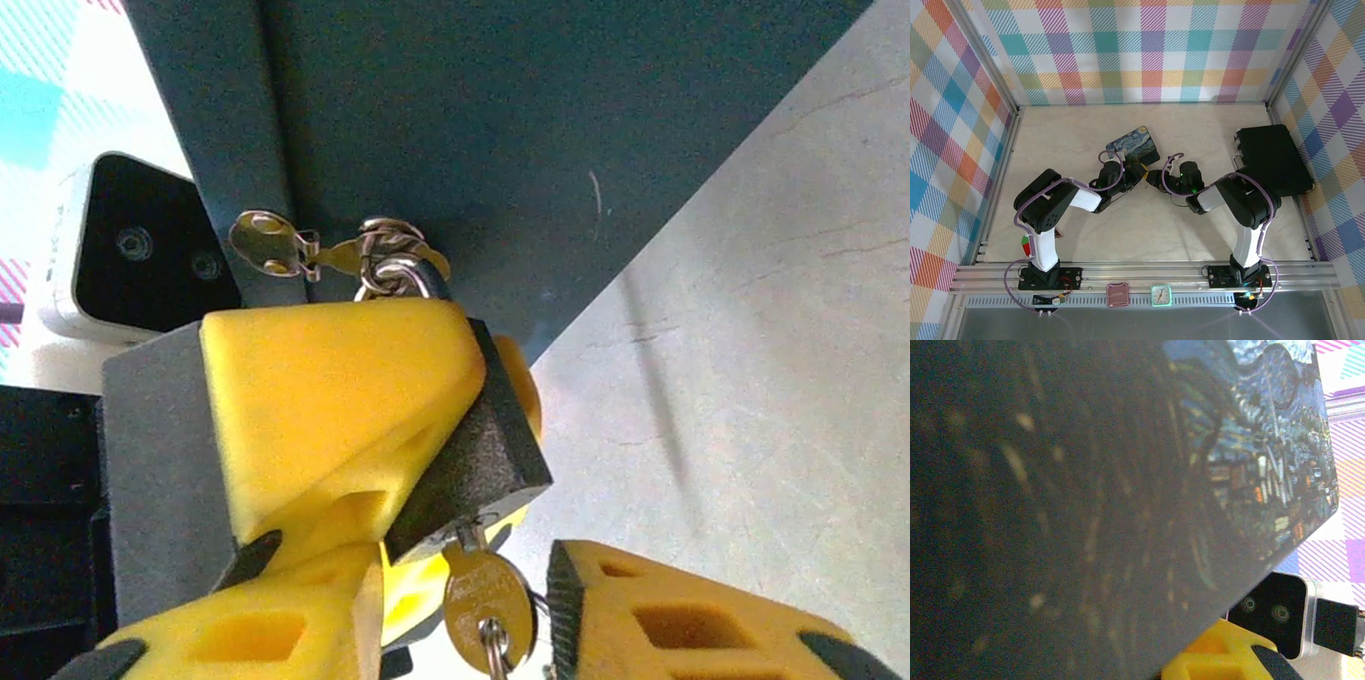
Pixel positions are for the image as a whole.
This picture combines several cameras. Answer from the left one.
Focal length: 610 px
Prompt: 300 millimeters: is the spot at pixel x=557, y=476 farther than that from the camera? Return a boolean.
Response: false

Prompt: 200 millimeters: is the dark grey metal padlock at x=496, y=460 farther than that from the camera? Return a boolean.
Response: false

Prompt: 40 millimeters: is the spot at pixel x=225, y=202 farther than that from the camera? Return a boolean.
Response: true

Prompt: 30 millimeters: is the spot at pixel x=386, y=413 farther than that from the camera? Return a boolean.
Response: true

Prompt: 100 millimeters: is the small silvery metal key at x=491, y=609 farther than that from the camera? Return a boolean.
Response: false

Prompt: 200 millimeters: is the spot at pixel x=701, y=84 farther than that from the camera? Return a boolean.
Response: false

